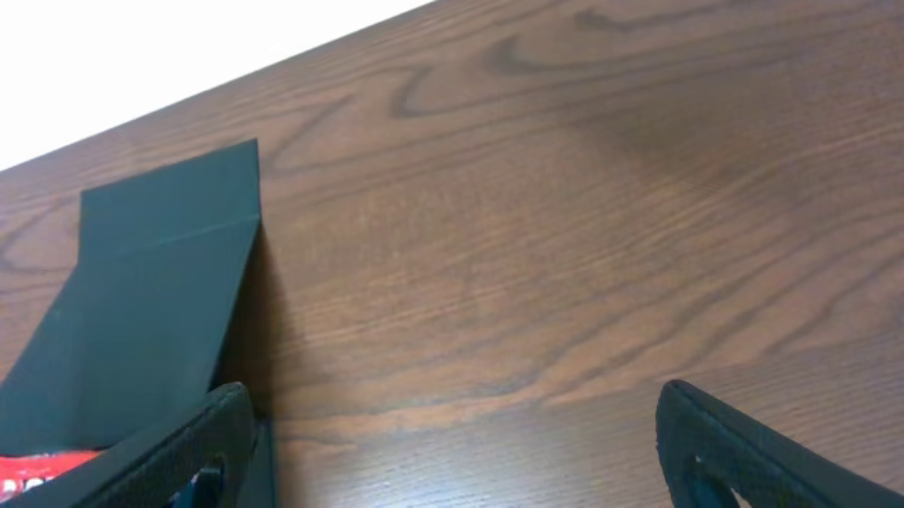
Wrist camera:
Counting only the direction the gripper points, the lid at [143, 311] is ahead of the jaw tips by 23.7 centimetres.
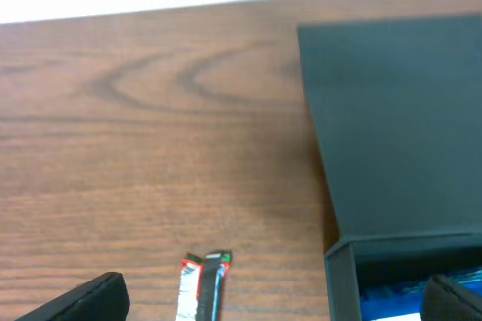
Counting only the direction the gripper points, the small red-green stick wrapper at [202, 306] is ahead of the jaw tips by 10.0 centimetres.
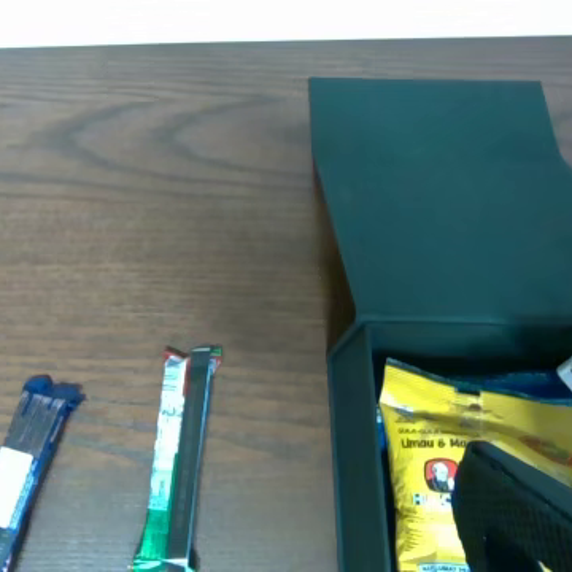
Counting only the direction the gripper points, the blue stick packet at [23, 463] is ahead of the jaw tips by 15.9 centimetres.
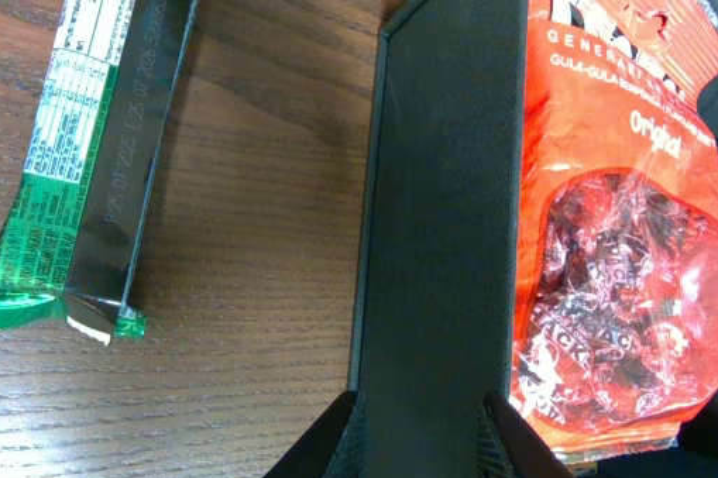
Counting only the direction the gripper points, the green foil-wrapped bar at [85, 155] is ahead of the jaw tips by 4.4 centimetres.
